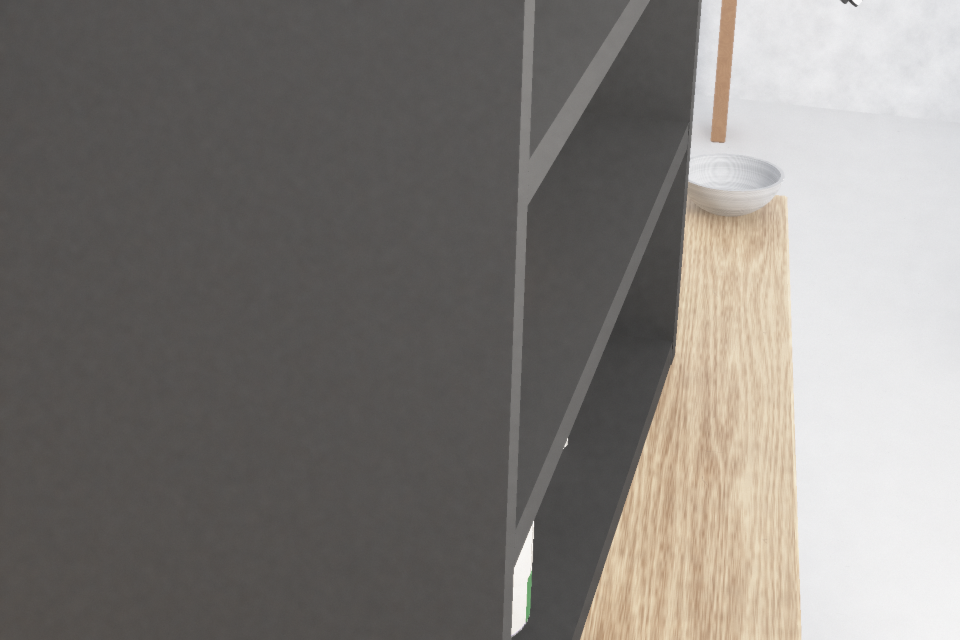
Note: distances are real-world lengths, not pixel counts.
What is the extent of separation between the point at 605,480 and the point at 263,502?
0.369 m

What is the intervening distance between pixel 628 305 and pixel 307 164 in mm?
582

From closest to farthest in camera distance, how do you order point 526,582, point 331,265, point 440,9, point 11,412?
point 440,9, point 331,265, point 11,412, point 526,582

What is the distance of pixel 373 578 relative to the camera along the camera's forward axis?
0.701 metres

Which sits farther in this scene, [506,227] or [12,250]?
[12,250]

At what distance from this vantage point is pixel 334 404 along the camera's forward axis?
2.210ft

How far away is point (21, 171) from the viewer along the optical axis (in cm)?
66.5

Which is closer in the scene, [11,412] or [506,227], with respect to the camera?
[506,227]

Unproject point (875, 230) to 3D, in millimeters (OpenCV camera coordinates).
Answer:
(728, -165, 3439)

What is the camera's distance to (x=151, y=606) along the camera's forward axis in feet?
2.397

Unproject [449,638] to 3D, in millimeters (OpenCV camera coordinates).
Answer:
(-12, 120, 704)

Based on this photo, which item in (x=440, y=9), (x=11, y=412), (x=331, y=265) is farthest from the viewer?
(x=11, y=412)

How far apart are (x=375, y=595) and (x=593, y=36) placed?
249mm

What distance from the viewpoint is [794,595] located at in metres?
0.964

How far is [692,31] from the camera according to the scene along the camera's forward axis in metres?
1.114

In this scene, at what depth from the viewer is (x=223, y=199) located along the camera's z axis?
65.0cm

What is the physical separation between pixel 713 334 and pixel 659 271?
3.55 inches

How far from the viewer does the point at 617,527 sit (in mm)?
1022

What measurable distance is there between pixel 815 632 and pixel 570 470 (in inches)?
50.85

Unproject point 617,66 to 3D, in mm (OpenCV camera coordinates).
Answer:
(83, -154, 1134)

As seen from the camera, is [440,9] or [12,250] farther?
[12,250]

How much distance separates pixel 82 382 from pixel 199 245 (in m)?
0.078

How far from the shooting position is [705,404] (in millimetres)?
1157
